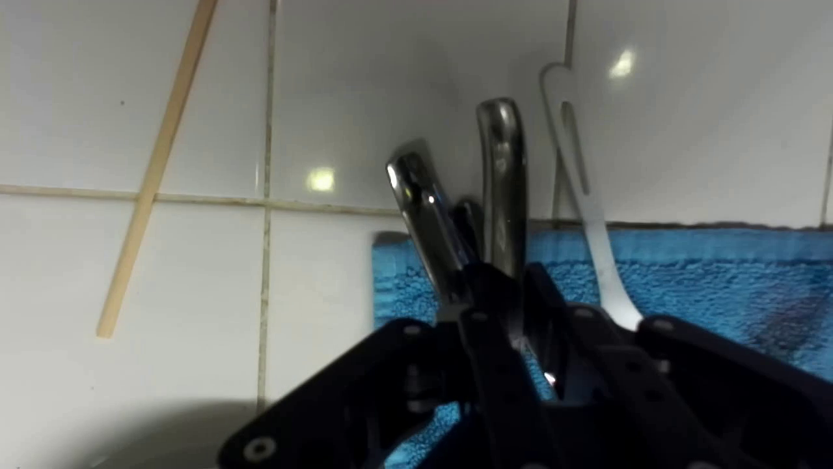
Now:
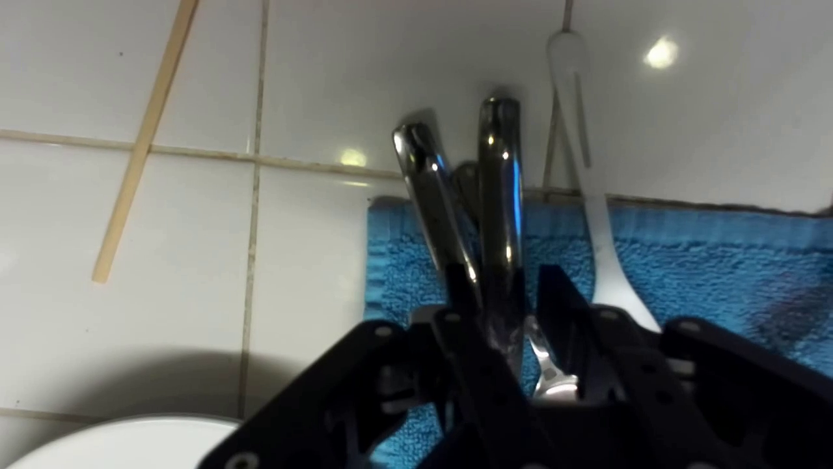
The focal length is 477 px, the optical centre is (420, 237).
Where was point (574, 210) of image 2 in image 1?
[576, 236]
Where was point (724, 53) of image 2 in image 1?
[705, 83]
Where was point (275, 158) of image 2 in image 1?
[286, 201]
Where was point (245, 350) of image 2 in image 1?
[260, 398]
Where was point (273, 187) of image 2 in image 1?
[285, 231]
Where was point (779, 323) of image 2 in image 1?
[775, 333]
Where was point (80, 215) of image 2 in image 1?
[83, 270]
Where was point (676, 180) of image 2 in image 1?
[670, 202]
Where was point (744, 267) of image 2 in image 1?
[738, 281]
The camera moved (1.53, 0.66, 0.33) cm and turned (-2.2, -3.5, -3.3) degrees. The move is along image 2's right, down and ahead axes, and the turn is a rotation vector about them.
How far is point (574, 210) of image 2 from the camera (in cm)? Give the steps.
Match in image 1: (576, 236)
Lens distortion: small
Corrected for the turn = (576, 236) rotated by (2.2, 3.5, 3.3) degrees = (609, 227)
Shift in x = 609 - 574 = 35 px
Pixels from centre = 609 - 420 = 189 px
Depth = (focal length × move right - pixels from centre × move ahead) / shift = (477 × 1.53 - 189 × 0.33) / 35 = (729.81 - 62.37) / 35 = 667.44 / 35 = 19.1 cm
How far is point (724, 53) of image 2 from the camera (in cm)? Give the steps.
Match in image 1: (705, 83)
Lens distortion: small
Corrected for the turn = (705, 83) rotated by (2.2, 3.5, 3.3) degrees = (760, 74)
Shift in x = 760 - 724 = 36 px
Pixels from centre = 760 - 420 = 340 px
Depth = (focal length × move right - pixels from centre × move ahead) / shift = (477 × 1.53 - 340 × 0.33) / 36 = (729.81 - 112.2) / 36 = 617.61 / 36 = 17.2 cm
